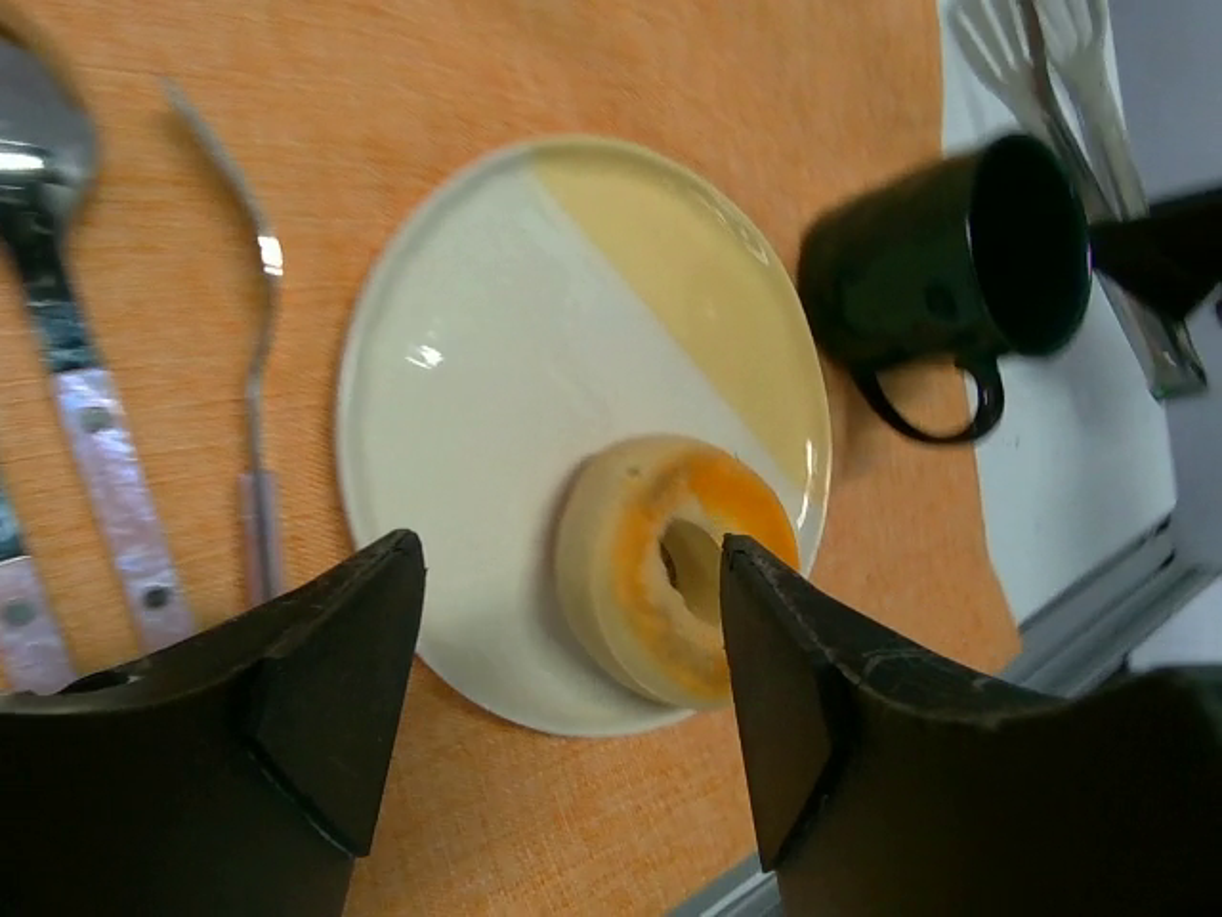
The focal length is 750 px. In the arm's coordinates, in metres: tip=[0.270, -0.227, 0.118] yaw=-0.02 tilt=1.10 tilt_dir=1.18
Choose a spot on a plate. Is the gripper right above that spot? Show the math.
Plate: pixel (499, 325)
Where the gripper would land: (397, 544)
Offset right in the image: about 0.030 m
Offset up in the image: about 0.072 m
Image right, in the arm's axes = (cos(yaw), sin(yaw)) = (cos(-0.02), sin(-0.02)) = (1.000, -0.020)
Image up, in the arm's axes = (-sin(yaw), cos(yaw)) = (0.020, 1.000)
Move = offset right * image right + offset up * image up = 0.030 * (1.000, -0.020) + 0.072 * (0.020, 1.000) = (0.031, 0.071) m
Target = tip + move = (0.270, -0.227) + (0.031, 0.071) = (0.301, -0.156) m
Length of the move = sqrt(0.031^2 + 0.071^2) = 0.077 m
Lined up (within 0.02 m)? 0.077 >= 0.02, so no
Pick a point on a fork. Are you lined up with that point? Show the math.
Fork: pixel (254, 423)
Where the gripper would land: (397, 544)
Offset right in the image: about -0.043 m
Offset up in the image: about 0.033 m
Image right, in the arm's axes = (cos(yaw), sin(yaw)) = (cos(-0.02), sin(-0.02)) = (1.000, -0.020)
Image up, in the arm's axes = (-sin(yaw), cos(yaw)) = (0.020, 1.000)
Move = offset right * image right + offset up * image up = -0.043 * (1.000, -0.020) + 0.033 * (0.020, 1.000) = (-0.042, 0.034) m
Target = tip + move = (0.270, -0.227) + (-0.042, 0.034) = (0.228, -0.193) m
Length of the move = sqrt((-0.042)^2 + 0.034^2) = 0.054 m
Lined up (within 0.02 m)? 0.054 >= 0.02, so no
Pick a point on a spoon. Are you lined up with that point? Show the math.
Spoon: pixel (77, 440)
Where the gripper would land: (397, 544)
Offset right in the image: about -0.083 m
Offset up in the image: about 0.025 m
Image right, in the arm's axes = (cos(yaw), sin(yaw)) = (cos(-0.02), sin(-0.02)) = (1.000, -0.020)
Image up, in the arm's axes = (-sin(yaw), cos(yaw)) = (0.020, 1.000)
Move = offset right * image right + offset up * image up = -0.083 * (1.000, -0.020) + 0.025 * (0.020, 1.000) = (-0.083, 0.027) m
Target = tip + move = (0.270, -0.227) + (-0.083, 0.027) = (0.187, -0.200) m
Length of the move = sqrt((-0.083)^2 + 0.027^2) = 0.087 m
Lined up (within 0.02 m)? 0.087 >= 0.02, so no
